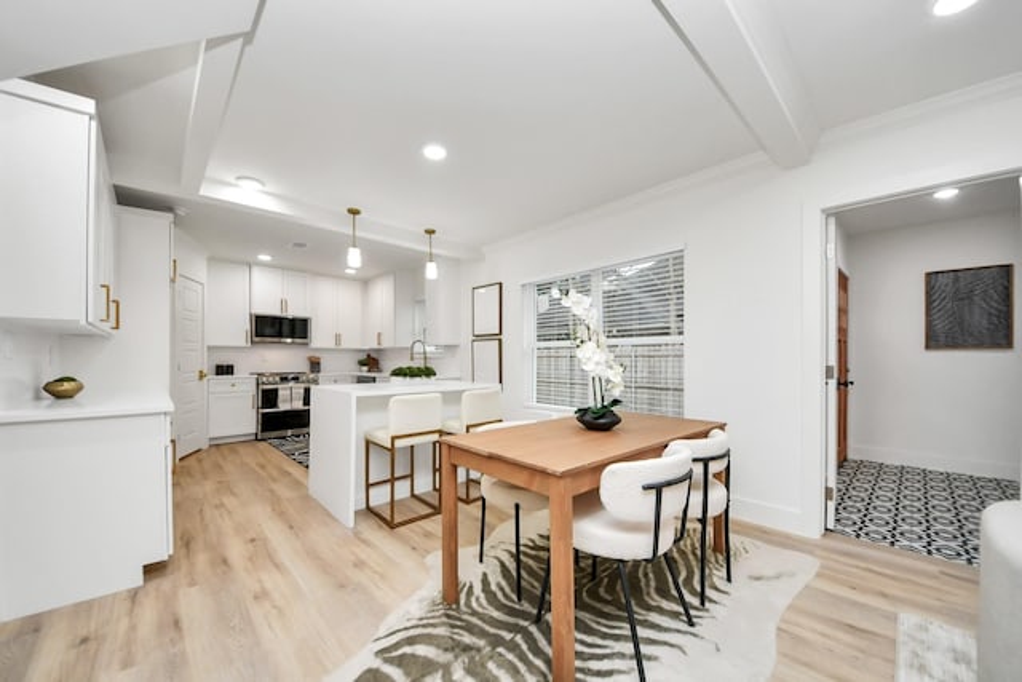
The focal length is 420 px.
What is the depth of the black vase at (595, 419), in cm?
226.2
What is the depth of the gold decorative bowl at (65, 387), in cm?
229.9
